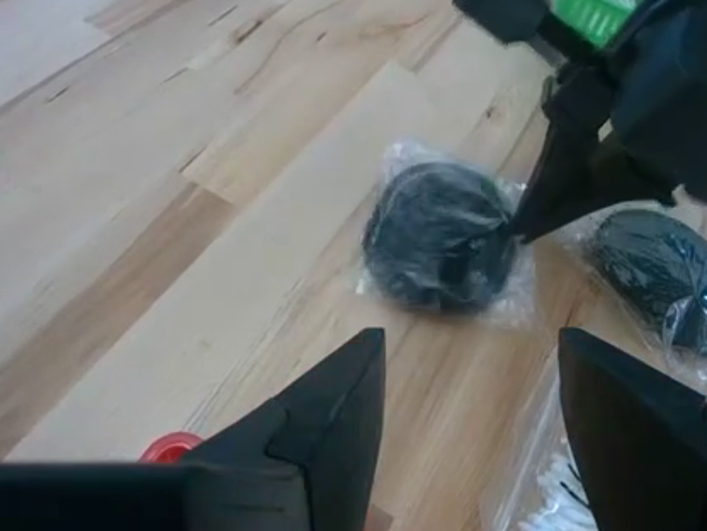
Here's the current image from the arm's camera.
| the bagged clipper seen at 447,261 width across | 0.085 m |
